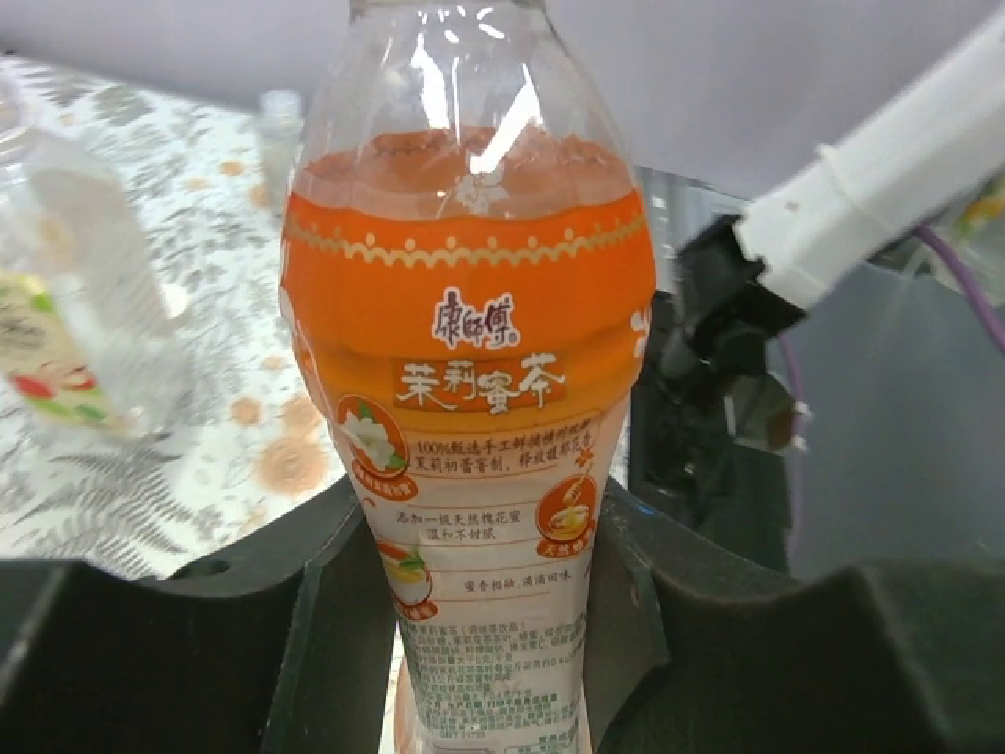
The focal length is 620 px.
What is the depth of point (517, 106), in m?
0.074
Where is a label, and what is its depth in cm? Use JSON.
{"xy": [43, 365], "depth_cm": 32.5}
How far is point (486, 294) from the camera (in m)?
0.072
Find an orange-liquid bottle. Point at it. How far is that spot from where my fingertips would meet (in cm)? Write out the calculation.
Where the fingertips would meet: pixel (484, 457), depth ≈ 14.9 cm
Orange-liquid bottle: pixel (468, 281), depth ≈ 7.1 cm
Forward = object depth - fingertip depth = 7.1 - 14.9 = -7.8 cm
Right of the fingertips ≈ -0.1 cm
Down from the fingertips ≈ -3.0 cm
Straight-line distance = sqrt(forward^2 + right^2 + down^2) = sqrt((-7.8)^2 + (-0.1)^2 + (-3.0)^2) = 8.4 cm
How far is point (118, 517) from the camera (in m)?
0.378
